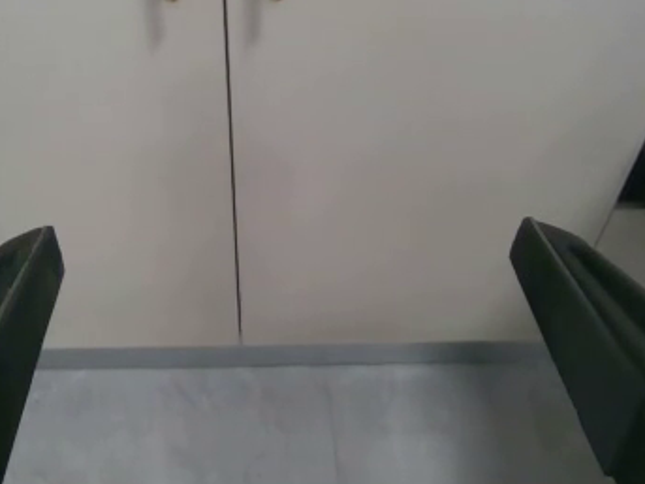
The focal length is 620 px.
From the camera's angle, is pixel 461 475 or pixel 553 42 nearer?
pixel 553 42

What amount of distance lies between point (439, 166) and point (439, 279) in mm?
169

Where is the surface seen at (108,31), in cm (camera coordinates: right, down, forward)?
(-18.7, -18.3, 51.9)

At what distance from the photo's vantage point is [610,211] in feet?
2.352

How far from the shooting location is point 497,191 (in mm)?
682

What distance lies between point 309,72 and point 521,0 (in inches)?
7.37

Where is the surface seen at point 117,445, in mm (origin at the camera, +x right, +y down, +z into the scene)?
(-286, 284, 813)

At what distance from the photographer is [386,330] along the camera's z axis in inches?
32.50

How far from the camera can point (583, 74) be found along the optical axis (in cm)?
59.9

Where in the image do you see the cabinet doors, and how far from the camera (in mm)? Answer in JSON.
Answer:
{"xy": [435, 113], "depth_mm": 612}

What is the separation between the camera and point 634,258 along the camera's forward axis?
2.537 feet

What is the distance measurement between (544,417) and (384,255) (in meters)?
0.370

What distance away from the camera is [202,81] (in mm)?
562

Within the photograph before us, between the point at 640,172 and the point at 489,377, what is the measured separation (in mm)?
384

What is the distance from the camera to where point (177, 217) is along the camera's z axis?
0.664 meters

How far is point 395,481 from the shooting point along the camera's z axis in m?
0.802

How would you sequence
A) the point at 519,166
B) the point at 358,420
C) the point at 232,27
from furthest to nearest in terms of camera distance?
the point at 358,420 > the point at 519,166 > the point at 232,27

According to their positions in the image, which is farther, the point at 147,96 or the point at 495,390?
the point at 495,390
